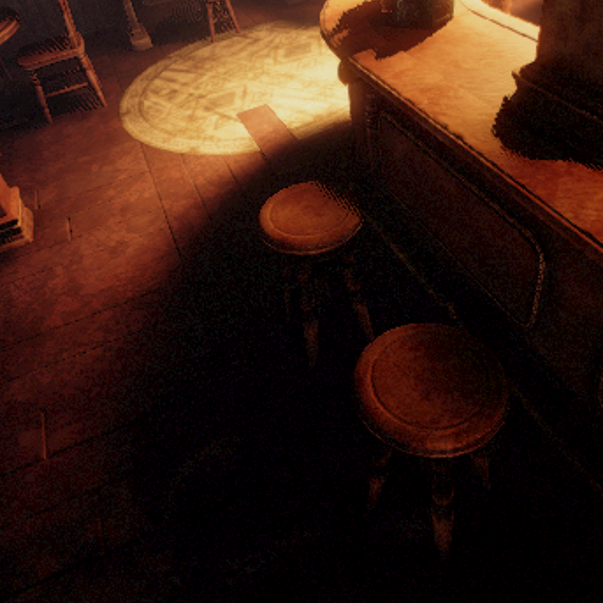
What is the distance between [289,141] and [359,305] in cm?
181

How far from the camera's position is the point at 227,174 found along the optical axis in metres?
3.61

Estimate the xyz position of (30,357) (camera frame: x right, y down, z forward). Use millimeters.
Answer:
(-1334, 264, 2746)

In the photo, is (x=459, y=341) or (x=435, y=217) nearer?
(x=459, y=341)

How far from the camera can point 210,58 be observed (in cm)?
495

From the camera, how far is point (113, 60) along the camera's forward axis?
17.5 feet

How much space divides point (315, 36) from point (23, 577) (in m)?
4.61

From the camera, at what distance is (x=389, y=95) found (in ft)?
6.72

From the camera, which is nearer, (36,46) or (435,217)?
(435,217)

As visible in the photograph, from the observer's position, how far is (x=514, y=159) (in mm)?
1643

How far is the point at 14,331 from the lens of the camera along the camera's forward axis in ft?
9.48

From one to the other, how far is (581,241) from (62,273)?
2.71m

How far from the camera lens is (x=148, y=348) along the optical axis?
2676 mm

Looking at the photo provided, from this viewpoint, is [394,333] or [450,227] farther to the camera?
[450,227]

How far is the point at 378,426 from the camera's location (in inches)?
57.4

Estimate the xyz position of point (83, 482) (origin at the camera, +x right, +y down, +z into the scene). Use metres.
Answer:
(-0.86, 0.70, 2.25)

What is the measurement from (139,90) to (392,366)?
4084 mm

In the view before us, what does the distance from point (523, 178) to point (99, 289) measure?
226 cm

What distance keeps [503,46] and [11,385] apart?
2.62 m

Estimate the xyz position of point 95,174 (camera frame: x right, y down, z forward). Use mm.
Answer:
(-1461, -909, 3860)

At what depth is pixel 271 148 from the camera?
371 centimetres

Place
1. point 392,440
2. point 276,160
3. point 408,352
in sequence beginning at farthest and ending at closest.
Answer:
point 276,160 → point 408,352 → point 392,440

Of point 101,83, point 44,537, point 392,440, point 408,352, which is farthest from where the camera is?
point 101,83
